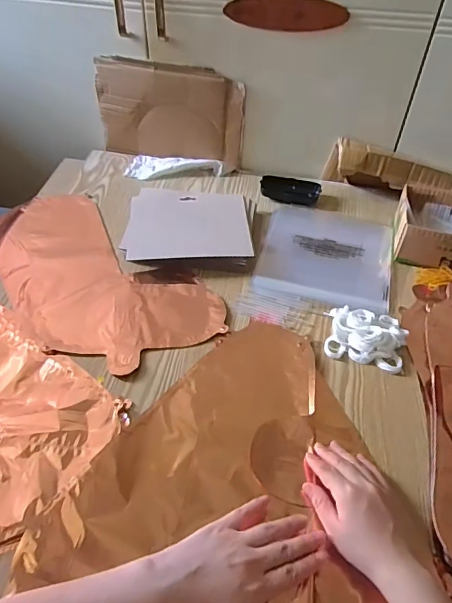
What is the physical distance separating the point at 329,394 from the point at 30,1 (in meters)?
1.20

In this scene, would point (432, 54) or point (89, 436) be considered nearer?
point (89, 436)

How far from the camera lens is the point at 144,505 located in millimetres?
450

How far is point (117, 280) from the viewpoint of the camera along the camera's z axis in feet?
2.23

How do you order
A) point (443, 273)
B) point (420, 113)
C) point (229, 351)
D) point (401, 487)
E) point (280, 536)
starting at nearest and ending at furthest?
1. point (280, 536)
2. point (401, 487)
3. point (229, 351)
4. point (443, 273)
5. point (420, 113)

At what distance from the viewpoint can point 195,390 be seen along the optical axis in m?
0.55

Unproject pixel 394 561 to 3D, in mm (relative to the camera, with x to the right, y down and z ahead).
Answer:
(145, 223, 375)

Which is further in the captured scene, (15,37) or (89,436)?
(15,37)

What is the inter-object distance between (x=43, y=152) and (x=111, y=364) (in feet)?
3.19

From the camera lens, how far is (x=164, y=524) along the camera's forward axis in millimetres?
439

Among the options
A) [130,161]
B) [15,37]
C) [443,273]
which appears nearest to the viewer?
[443,273]

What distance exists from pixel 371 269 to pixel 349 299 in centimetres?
8.3

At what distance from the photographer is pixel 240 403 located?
1.738ft

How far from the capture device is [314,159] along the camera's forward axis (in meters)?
0.98

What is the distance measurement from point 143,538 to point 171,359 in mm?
216

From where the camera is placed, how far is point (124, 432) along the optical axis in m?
0.50

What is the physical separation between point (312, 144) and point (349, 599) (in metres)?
0.84

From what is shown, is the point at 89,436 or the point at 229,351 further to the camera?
the point at 229,351

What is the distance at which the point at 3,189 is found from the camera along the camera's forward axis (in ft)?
3.97

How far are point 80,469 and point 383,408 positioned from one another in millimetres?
359

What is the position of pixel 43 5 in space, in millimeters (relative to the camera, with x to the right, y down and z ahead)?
(-465, -755, 1149)

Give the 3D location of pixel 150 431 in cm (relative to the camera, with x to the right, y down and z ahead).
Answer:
(-8.6, 14.9, 50.4)

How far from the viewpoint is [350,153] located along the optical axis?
0.82 metres
